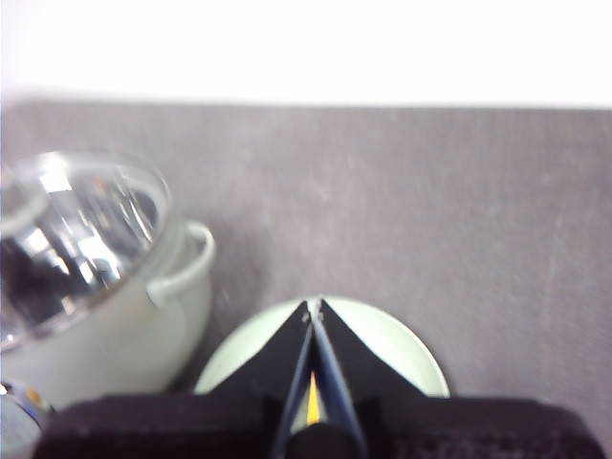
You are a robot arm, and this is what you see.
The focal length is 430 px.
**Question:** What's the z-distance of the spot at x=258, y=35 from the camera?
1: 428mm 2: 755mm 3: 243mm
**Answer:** 2

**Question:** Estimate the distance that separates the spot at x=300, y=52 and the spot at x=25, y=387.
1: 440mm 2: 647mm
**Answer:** 2

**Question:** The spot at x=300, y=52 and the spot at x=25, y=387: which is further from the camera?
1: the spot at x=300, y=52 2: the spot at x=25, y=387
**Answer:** 1

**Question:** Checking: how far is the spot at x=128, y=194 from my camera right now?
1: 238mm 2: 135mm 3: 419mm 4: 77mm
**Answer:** 3

